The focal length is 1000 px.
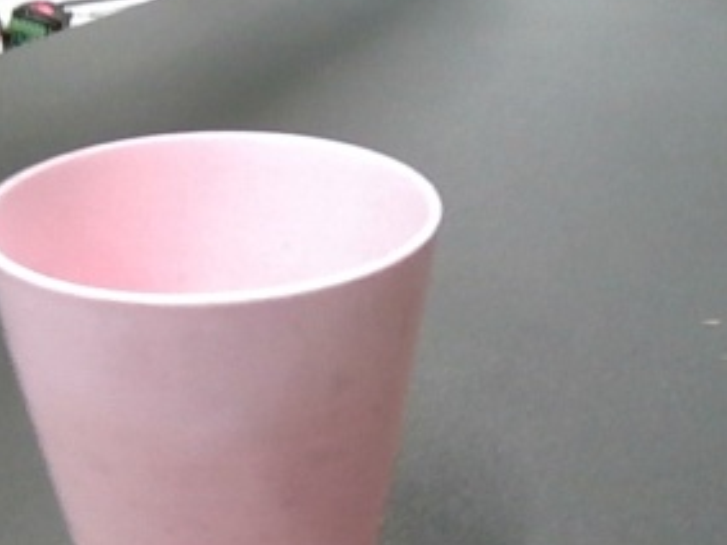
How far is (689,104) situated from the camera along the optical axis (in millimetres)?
543

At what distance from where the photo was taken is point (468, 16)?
75.0 centimetres

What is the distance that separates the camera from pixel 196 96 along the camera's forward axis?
0.544 m

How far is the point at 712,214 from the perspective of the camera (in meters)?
0.394

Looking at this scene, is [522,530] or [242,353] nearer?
[242,353]

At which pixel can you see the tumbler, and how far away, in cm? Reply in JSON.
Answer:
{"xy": [209, 415], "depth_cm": 14.4}

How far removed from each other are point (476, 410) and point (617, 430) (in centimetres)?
3.6

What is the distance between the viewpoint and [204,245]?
205 mm

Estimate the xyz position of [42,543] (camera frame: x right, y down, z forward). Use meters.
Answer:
(-0.070, 0.059, 0.208)

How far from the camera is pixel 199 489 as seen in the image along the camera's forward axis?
0.152 m

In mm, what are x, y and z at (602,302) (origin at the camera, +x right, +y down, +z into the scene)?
(76, 10, 323)

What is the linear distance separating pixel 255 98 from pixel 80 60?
0.144m

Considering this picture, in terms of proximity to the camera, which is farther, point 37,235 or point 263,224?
point 263,224

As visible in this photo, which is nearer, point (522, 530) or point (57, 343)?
point (57, 343)

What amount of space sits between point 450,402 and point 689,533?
7.2 cm

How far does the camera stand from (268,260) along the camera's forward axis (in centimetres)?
20.6

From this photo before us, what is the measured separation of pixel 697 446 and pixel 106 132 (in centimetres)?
33.2

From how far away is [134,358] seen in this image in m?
0.139
